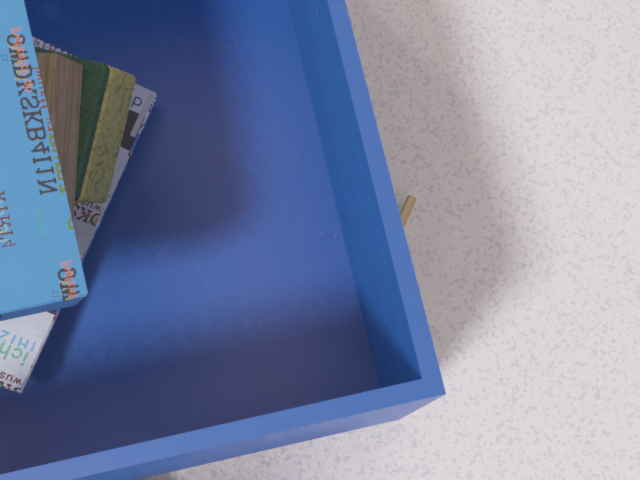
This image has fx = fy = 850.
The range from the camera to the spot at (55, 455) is 42.9 centimetres.
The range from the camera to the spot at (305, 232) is 45.8 centimetres.
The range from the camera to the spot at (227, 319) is 44.6 centimetres.
